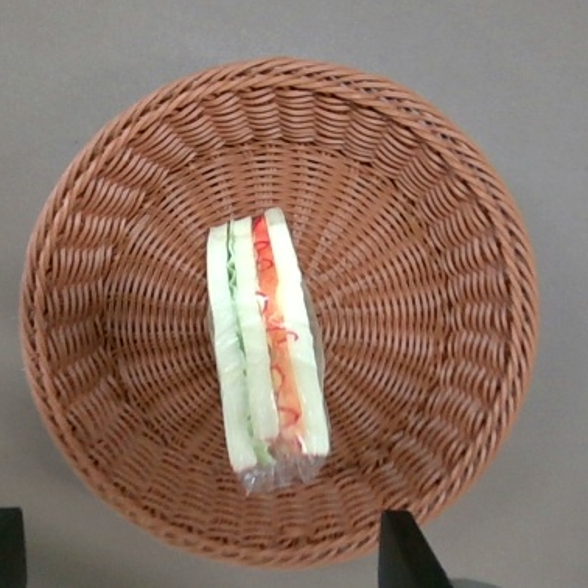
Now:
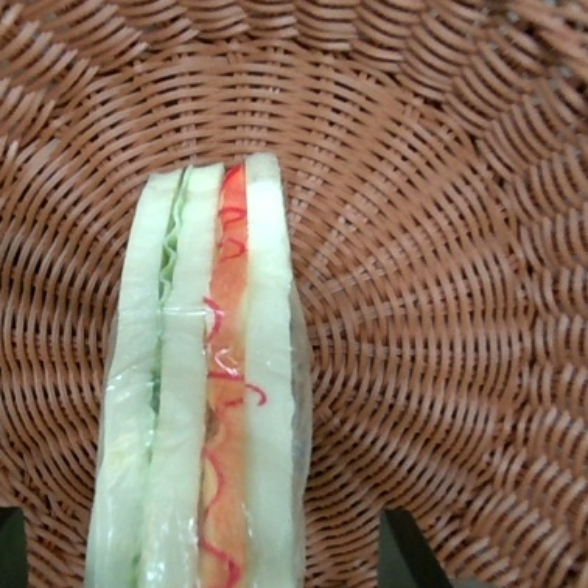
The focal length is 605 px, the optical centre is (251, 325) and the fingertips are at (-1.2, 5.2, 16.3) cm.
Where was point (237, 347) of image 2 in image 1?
[279, 313]
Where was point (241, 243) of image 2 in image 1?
[270, 260]
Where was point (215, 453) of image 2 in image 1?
[277, 365]
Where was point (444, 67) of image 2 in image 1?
[367, 145]
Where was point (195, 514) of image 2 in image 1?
[273, 393]
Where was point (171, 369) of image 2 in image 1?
[246, 329]
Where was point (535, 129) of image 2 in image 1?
[423, 174]
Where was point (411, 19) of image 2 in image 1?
[344, 124]
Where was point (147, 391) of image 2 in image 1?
[236, 342]
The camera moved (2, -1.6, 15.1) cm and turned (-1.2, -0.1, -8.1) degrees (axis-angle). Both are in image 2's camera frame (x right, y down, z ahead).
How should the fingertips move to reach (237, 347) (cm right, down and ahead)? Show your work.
Same point in image 1: (279, 313)
Lens distortion: small
Without the rotation = (279, 313) rotated by (1.2, 0.1, 8.1) degrees = (282, 305)
Shift in x = 282 - 237 = 45 px
Pixels from centre = 282 - 251 = 31 px
Depth = (focal length · move right - pixels from centre · move ahead) / shift = (605 · 2 - 31 · 15.1) / 45 = (1210 - 468.1) / 45 = 741.9 / 45 = 16.5 cm
Right of the camera = (x - centre x) · depth / focal length = (237 - 251) · 16.5 / 605 = -0.4 cm
Down from the camera = (y - centre y) · depth / focal length = (347 - 325) · 16.5 / 605 = 0.6 cm
From the fingertips = (right, down, depth) - fingertips = (-0.4, 0.6, 16.5) - (-1.2, 5.2, 16.3) = (0.8, -4.6, 0.2) cm
Would closing now pinch that exact spot? no
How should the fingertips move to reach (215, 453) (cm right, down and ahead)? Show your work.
Same point in image 1: (277, 365)
Lens distortion: small
Without the rotation = (277, 365) rotated by (1.2, 0.1, 8.1) degrees = (273, 356)
Shift in y = 356 - 453 = -97 px
Pixels from centre = 356 - 325 = 31 px
Depth = (focal length · move down - pixels from centre · move ahead) / shift = (605 · (-1.6) - 31 · 15.1) / (-97) = (-968 - 468.1) / (-97) = -1436.1 / (-97) = 14.8 cm
Right of the camera = (x - centre x) · depth / focal length = (215 - 251) · 14.8 / 605 = -0.9 cm
Down from the camera = (y - centre y) · depth / focal length = (453 - 325) · 14.8 / 605 = 3.1 cm
From the fingertips = (right, down, depth) - fingertips = (-0.9, 3.1, 14.8) - (-1.2, 5.2, 16.3) = (0.3, -2.1, -1.5) cm
Would closing now pinch that exact spot? no
